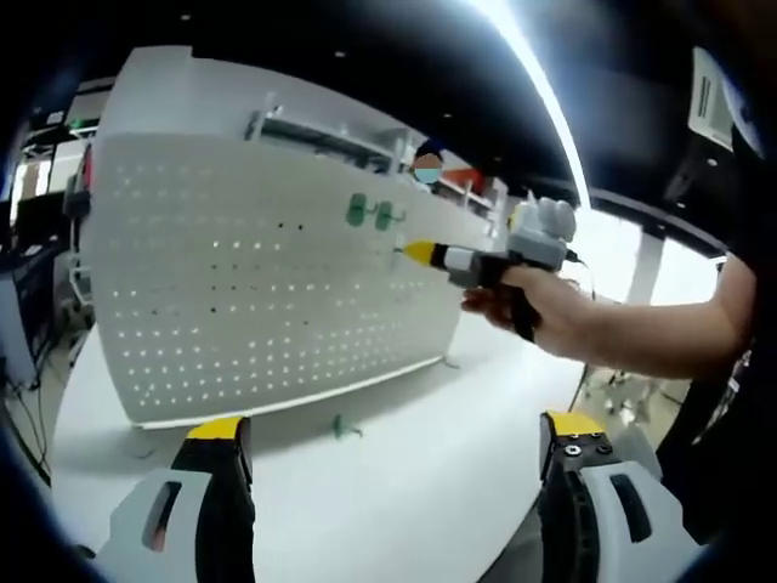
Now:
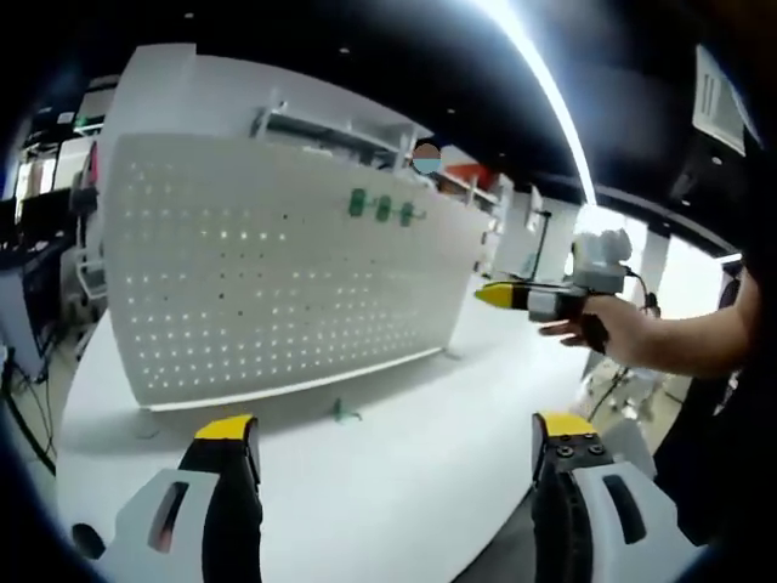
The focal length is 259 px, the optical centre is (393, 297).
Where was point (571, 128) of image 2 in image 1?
[565, 130]
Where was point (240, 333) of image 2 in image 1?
[234, 348]
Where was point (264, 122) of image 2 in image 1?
[258, 126]
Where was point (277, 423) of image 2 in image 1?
[275, 440]
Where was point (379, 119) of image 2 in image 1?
[375, 125]
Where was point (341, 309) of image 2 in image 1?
[340, 321]
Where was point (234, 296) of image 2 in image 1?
[227, 310]
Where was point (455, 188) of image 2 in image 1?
[451, 193]
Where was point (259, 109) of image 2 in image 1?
[253, 113]
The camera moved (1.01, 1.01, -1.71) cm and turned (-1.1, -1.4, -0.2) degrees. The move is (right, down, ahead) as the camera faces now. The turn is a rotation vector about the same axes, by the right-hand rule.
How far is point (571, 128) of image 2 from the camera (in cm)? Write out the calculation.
Same point in image 1: (565, 130)
Lens distortion: too large to triangulate
Depth by eye ≈ 181.5 cm
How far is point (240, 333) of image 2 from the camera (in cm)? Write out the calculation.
Same point in image 1: (234, 348)
Lens distortion: too large to triangulate
Depth by eye ≈ 30.7 cm
